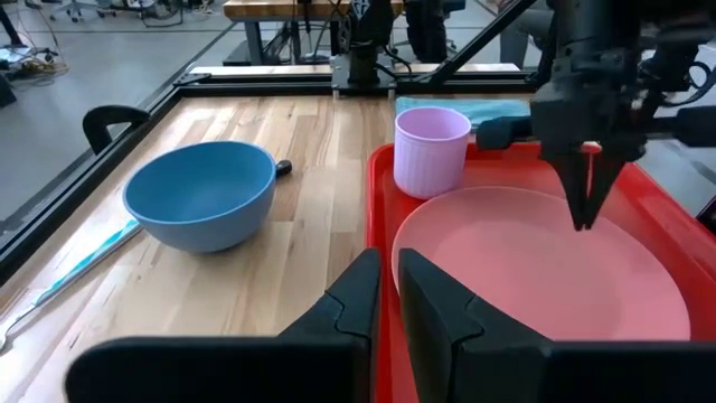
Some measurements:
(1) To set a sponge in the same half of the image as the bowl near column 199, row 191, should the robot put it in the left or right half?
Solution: Left.
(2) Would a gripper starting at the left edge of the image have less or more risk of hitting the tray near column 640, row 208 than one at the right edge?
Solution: Less.
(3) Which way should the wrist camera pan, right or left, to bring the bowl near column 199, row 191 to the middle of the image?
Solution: Left.
